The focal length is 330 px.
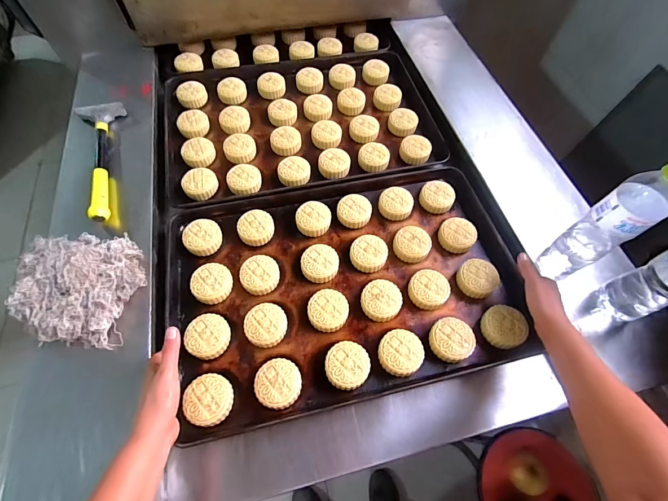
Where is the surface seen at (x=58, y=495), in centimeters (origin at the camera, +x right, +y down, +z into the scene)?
(-35.1, 31.1, 41.5)

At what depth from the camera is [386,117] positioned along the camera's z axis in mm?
786

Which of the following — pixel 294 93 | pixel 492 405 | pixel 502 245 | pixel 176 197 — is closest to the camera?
pixel 492 405

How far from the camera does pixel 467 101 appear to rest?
774mm

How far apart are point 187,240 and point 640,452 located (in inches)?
26.13

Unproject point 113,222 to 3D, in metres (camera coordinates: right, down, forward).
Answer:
(-0.413, -0.052, 0.611)

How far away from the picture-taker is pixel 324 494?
1.137m

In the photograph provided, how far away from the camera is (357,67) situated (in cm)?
84.2

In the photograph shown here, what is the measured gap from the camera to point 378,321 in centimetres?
55.3

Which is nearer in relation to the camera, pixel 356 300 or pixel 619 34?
pixel 356 300

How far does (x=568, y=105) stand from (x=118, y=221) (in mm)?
1474

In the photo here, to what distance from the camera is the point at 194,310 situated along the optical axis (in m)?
0.560

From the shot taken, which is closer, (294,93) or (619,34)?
(294,93)

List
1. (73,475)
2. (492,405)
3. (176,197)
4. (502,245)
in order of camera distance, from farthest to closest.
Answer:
(176,197), (502,245), (492,405), (73,475)

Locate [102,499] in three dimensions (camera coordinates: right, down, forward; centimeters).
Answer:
(-23.1, 24.8, 32.5)

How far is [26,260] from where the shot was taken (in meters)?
0.514

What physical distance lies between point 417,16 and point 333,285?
0.823 metres

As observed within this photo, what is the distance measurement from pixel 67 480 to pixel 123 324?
204 mm

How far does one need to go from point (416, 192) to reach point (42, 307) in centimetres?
66.4

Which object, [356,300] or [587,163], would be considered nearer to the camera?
[356,300]

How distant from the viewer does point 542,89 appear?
1286 millimetres

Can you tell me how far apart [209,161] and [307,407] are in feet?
1.741

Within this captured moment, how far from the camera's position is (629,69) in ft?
3.294
